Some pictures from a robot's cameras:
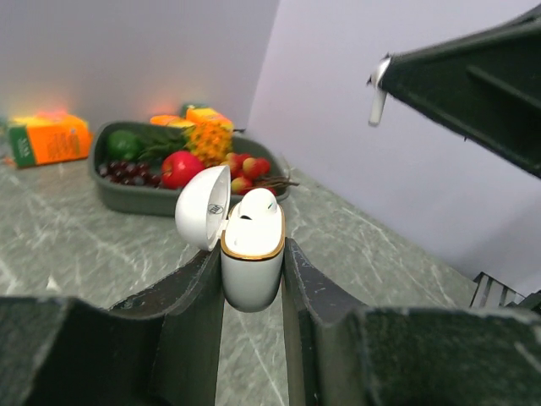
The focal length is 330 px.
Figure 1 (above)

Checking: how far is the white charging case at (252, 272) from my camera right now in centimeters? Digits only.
11.1
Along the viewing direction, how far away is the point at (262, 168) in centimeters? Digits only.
64.6
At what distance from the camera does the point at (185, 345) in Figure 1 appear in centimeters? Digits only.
7.5
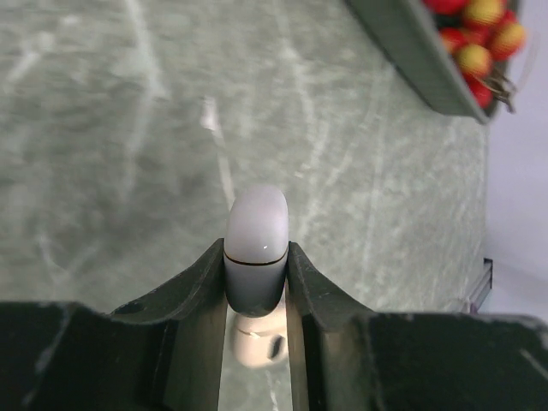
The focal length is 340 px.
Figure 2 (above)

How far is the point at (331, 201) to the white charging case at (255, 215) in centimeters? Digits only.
19.9
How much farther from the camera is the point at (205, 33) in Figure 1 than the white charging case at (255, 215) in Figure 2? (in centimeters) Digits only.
62.7
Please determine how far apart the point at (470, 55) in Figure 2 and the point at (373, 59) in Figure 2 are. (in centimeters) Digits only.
12.0
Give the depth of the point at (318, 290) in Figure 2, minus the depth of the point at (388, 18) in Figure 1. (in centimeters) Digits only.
-58.2
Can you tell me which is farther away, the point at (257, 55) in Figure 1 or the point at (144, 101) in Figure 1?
point at (257, 55) in Figure 1
